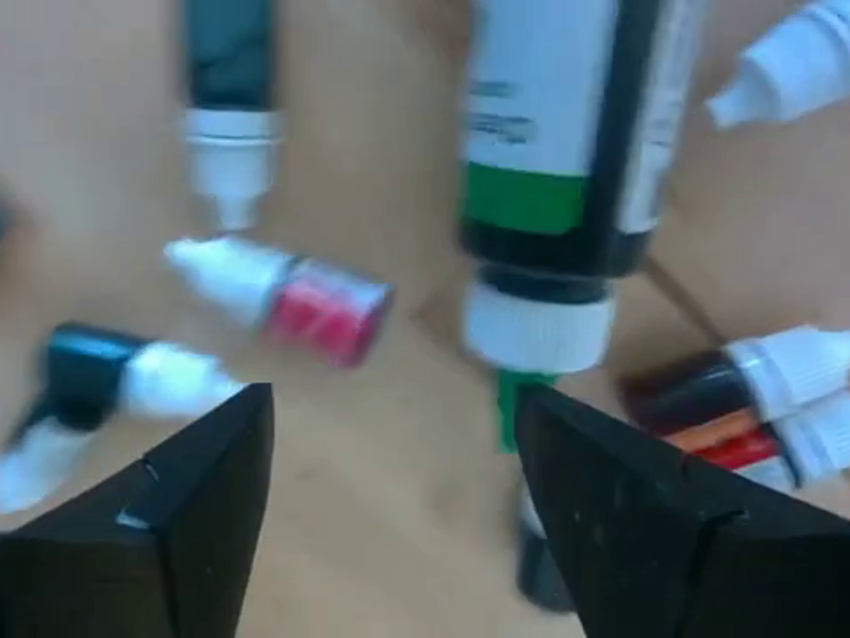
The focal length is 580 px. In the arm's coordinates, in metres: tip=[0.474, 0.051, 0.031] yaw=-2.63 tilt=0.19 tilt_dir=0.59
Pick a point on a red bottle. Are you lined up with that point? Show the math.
Red bottle: pixel (303, 291)
Where the gripper would land: (425, 342)
Error right in the image ~ -0.024 m
Error up in the image ~ 0.018 m
Image right, in the arm's axes = (cos(yaw), sin(yaw)) = (cos(-2.63), sin(-2.63)) = (-0.872, -0.490)
Image up, in the arm's axes = (-sin(yaw), cos(yaw)) = (0.490, -0.872)
Move = error right * image right + error up * image up = -0.024 * (-0.872, -0.490) + 0.018 * (0.490, -0.872) = (0.030, -0.004) m
Target = tip + move = (0.474, 0.051) + (0.030, -0.004) = (0.504, 0.047) m
Length of the move = sqrt(0.030**2 + (-0.004)**2) = 0.030 m
Lined up (within 0.02 m)? 0.030 >= 0.02, so no
